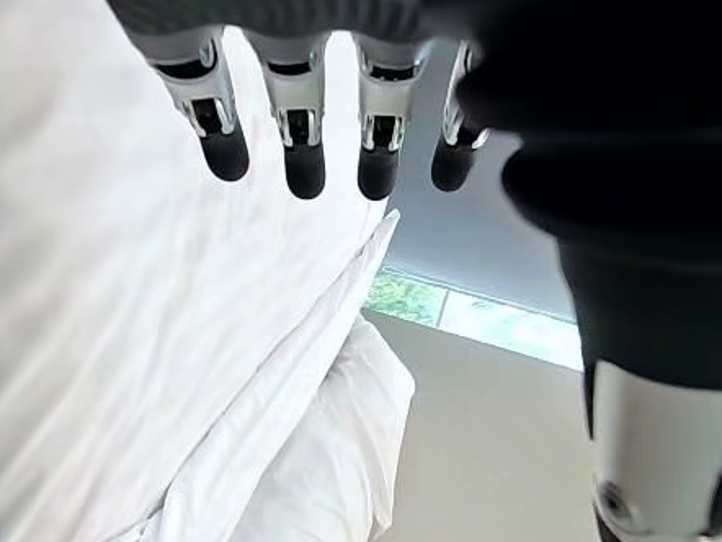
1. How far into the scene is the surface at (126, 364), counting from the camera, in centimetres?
38.8 centimetres.
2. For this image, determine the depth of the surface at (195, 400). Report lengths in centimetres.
55.0 centimetres.
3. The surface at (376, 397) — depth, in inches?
48.6 inches.
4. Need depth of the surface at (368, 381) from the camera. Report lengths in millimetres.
1258 millimetres.
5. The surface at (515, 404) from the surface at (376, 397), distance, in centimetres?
40.3 centimetres.
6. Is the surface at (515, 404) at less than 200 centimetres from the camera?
Yes.
